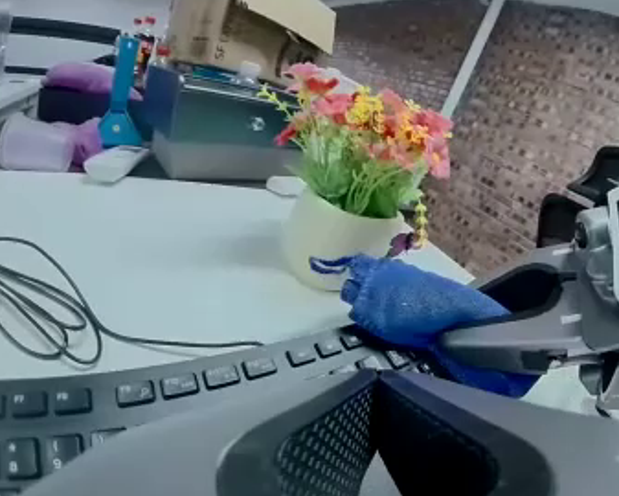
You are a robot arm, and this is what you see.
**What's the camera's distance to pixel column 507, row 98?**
Looks like 60.6 in.

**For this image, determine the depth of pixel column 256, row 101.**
Depth: 14.6 in.

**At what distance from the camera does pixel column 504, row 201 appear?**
Roughly 64.5 in.

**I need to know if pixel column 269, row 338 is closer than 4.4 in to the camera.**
no

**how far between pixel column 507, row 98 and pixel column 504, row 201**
Best guess: 31.3 in.

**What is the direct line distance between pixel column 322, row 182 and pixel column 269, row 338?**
I'd say 5.4 in.

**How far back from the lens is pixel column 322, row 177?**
Maybe 9.5 in.

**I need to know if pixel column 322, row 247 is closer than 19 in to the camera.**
yes

